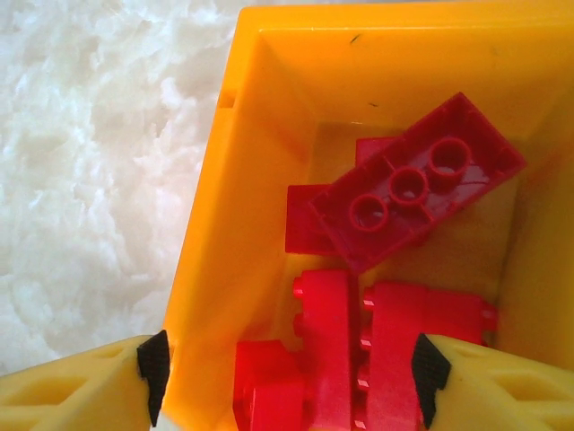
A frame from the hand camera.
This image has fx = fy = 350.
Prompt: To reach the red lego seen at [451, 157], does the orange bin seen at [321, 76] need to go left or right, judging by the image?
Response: right

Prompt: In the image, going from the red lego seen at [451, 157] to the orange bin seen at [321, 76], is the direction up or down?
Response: up

